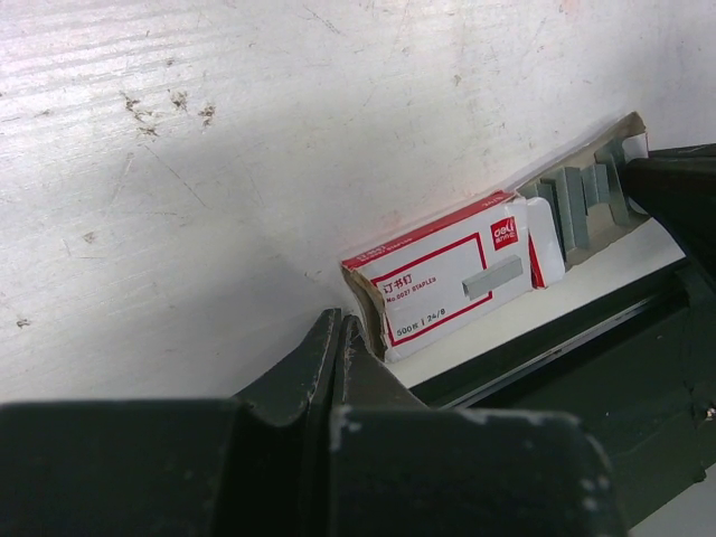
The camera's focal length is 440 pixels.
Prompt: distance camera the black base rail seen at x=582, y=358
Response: 21.4 cm from the camera.

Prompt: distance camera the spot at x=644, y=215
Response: 18.6 cm from the camera.

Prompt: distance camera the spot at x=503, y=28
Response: 14.7 cm from the camera.

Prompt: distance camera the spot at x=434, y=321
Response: 15.4 cm from the camera.

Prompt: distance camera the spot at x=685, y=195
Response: 15.5 cm from the camera.

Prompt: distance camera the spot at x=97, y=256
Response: 11.9 cm from the camera.

